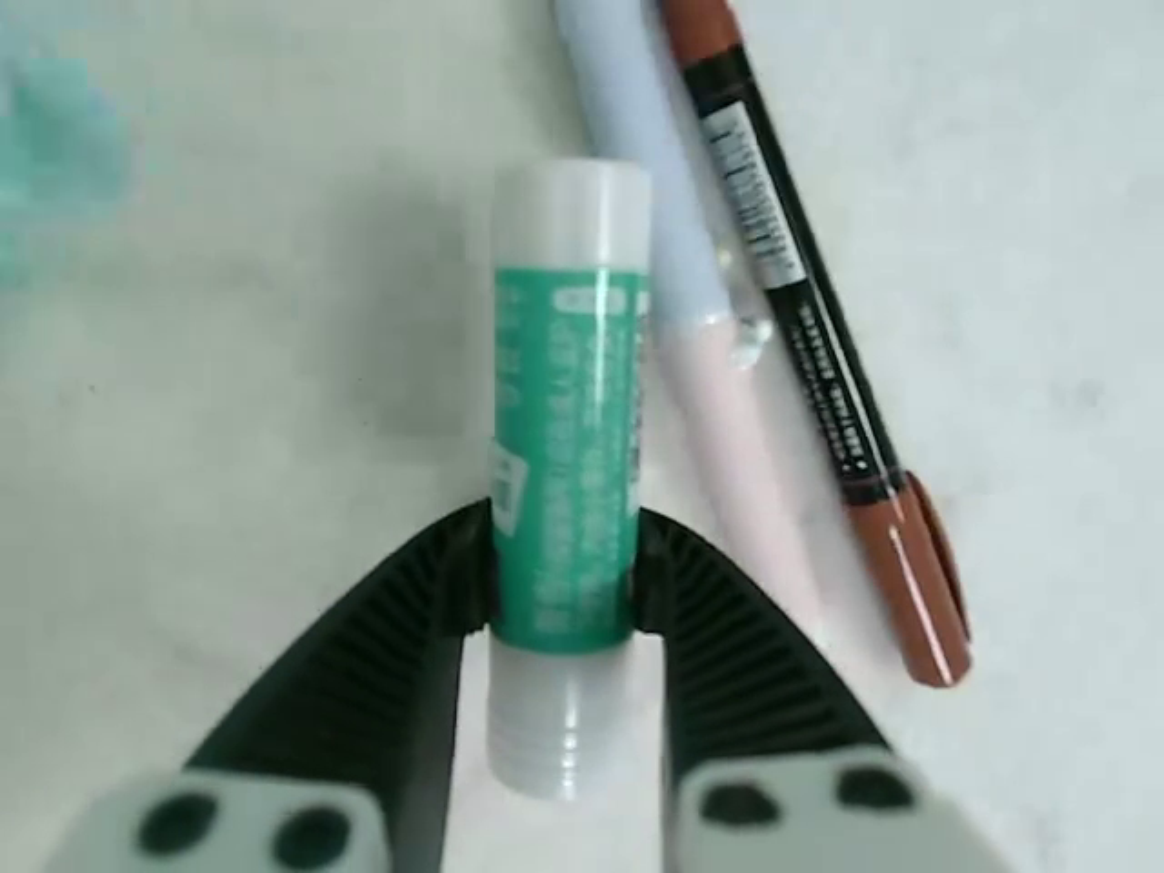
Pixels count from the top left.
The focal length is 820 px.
The white cap located at (555, 704) has a width of 2.2 cm.
The distance between the lens and the brown pen is 17.0 cm.
